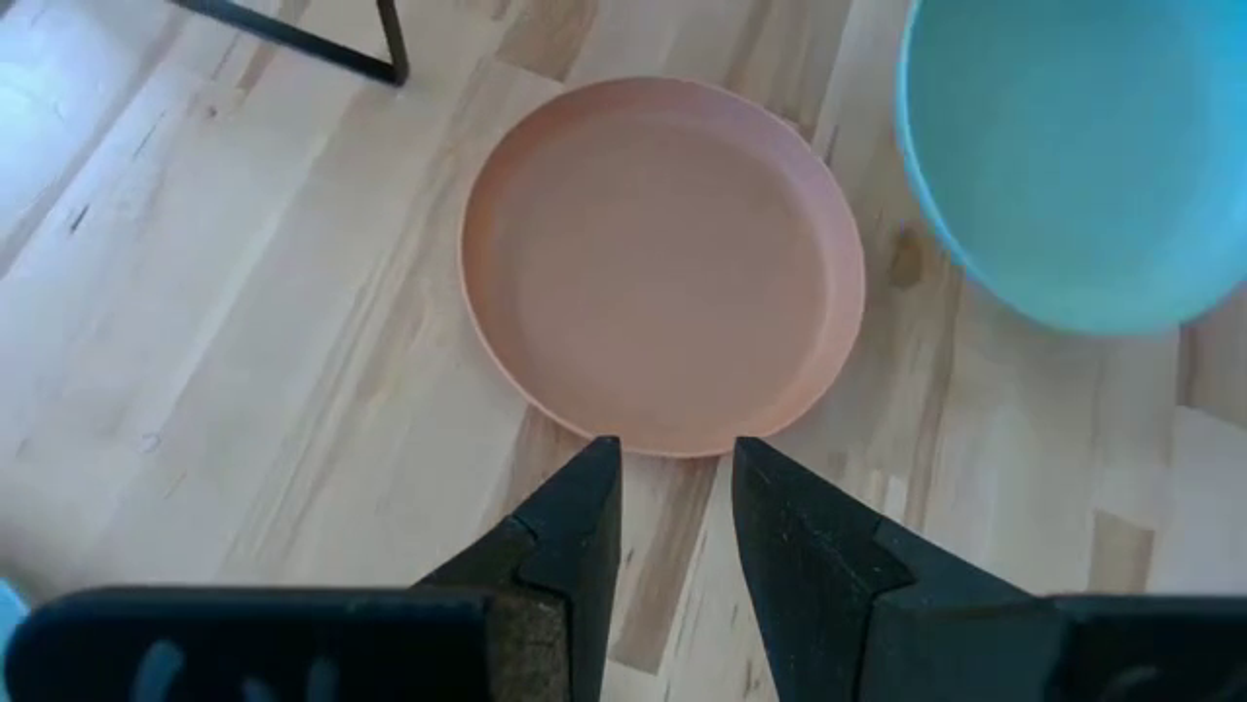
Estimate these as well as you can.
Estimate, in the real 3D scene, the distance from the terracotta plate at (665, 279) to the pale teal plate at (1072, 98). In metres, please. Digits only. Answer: 0.203
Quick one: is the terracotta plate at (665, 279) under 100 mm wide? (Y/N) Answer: N.
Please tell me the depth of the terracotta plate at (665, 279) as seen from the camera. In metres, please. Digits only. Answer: 0.304
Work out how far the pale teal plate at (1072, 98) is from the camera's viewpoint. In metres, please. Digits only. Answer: 0.286
